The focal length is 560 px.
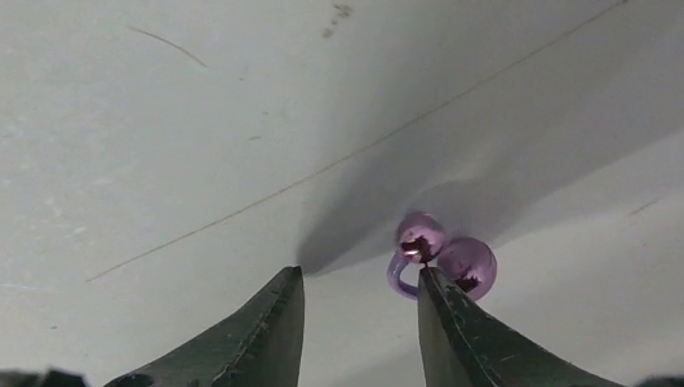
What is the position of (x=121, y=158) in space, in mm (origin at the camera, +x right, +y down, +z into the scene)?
(-47, -7, 121)

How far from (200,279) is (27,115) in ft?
0.195

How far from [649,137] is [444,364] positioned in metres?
0.085

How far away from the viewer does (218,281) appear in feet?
0.500

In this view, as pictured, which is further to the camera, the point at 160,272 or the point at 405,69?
the point at 160,272

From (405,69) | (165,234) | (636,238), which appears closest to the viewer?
(405,69)

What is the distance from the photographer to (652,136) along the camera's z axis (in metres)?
0.137

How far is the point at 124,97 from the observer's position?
11.2cm

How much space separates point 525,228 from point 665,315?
0.088 meters

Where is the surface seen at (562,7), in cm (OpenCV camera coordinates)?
(4.4, -3.7, 11.0)

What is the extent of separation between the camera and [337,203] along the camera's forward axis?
138 mm

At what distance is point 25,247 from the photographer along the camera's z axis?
5.29 inches

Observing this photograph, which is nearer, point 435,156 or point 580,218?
point 435,156

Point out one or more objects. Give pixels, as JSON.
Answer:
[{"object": "earbud", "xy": [443, 261]}]

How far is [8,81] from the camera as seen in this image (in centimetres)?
10.6

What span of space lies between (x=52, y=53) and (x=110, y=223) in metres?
0.044

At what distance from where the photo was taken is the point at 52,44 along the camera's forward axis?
0.337ft

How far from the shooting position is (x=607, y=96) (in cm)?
12.7
